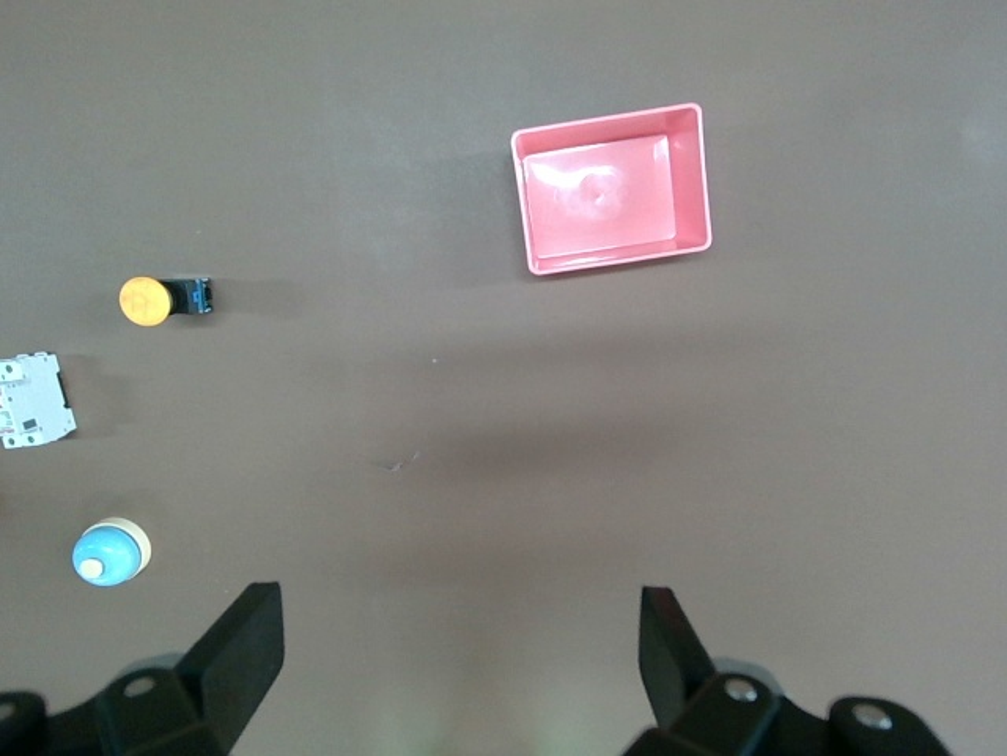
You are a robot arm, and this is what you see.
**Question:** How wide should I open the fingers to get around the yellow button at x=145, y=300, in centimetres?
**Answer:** 3.9 centimetres, roughly.

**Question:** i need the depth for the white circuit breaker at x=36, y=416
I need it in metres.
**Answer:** Its depth is about 0.533 metres.

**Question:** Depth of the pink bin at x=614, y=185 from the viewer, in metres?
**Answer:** 0.528 metres from the camera.

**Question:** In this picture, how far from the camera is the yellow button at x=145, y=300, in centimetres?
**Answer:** 47.4 centimetres or so.

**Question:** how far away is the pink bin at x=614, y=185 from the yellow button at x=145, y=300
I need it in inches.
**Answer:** I get 15.6 inches.

